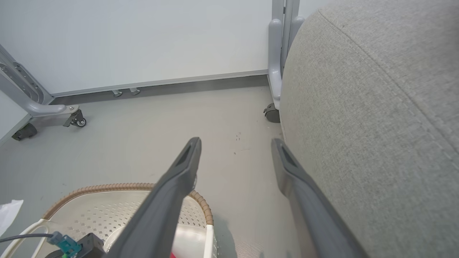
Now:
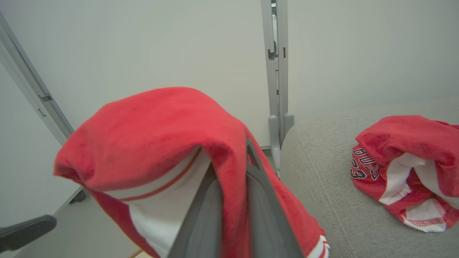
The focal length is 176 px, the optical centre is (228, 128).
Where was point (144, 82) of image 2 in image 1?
out of view
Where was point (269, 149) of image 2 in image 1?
[265, 75]
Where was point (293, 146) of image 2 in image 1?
[314, 34]
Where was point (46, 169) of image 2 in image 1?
out of view
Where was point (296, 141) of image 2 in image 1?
[323, 24]
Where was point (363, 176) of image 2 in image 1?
out of view
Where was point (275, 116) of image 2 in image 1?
[279, 21]
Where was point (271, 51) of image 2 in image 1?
out of view
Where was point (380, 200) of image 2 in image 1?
out of view
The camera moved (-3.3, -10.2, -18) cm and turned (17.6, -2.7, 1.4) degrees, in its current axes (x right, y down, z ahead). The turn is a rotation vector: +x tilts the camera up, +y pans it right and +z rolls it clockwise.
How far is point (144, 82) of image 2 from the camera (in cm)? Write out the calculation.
Match in image 1: out of view, so can't triangulate
Depth by eye ≈ 71.6 cm
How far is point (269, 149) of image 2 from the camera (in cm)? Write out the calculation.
Match in image 1: (265, 75)
Lens distortion: small
With the camera's turn undone = (265, 75) rotated by (-17.6, 2.7, -1.4) degrees = (271, 129)
Disparity in y = 129 - 149 = -20 px
Pixels from centre = 129 - 128 = 1 px
Depth = (focal length * move down - pixels from centre * move ahead) / disparity = (176 * (-10.2) - 1 * (-18)) / (-20) = (-1795.2 - (-18)) / (-20) = -1777.2 / (-20) = 88.9 cm
